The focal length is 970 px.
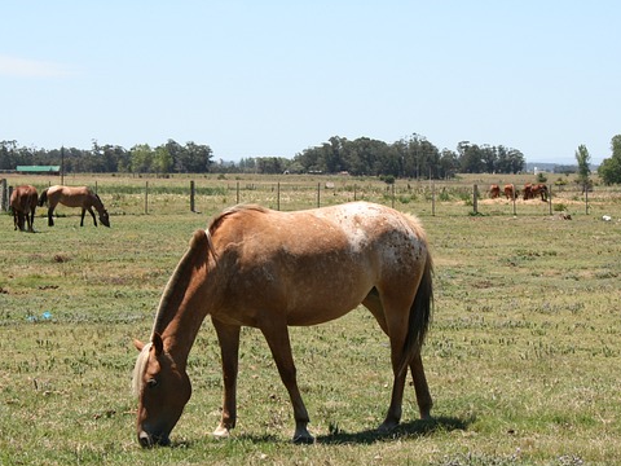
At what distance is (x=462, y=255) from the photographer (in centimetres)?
2743

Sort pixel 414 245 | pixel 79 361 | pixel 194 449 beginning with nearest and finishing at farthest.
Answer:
1. pixel 194 449
2. pixel 414 245
3. pixel 79 361

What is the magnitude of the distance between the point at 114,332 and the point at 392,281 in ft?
21.8

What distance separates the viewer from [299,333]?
1514 cm

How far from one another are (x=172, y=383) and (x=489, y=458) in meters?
2.61

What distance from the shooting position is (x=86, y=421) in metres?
9.14

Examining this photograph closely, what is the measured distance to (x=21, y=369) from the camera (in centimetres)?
1184

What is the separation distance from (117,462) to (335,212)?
3384 mm

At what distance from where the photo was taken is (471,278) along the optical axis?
22.3 meters

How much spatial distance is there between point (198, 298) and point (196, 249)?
0.45 meters

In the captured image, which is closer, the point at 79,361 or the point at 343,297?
the point at 343,297

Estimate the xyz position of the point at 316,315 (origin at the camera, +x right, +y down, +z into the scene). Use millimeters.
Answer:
(54, 769, 9121)

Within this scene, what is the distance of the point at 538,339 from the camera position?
14417mm

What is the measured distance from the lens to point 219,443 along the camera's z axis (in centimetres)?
816

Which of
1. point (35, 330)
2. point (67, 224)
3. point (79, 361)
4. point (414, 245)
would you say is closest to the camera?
point (414, 245)

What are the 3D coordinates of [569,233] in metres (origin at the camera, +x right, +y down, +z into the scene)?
(9.28, 0.02, 34.90)

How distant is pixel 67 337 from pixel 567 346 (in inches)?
284

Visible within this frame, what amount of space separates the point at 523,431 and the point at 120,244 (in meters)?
22.0

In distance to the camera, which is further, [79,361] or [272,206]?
[272,206]

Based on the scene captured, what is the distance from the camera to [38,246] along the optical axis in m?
27.7

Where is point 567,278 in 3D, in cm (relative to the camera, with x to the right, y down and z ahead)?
(591, 106, 2247)

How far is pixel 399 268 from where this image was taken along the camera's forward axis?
9448 millimetres

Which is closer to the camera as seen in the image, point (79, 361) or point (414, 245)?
point (414, 245)
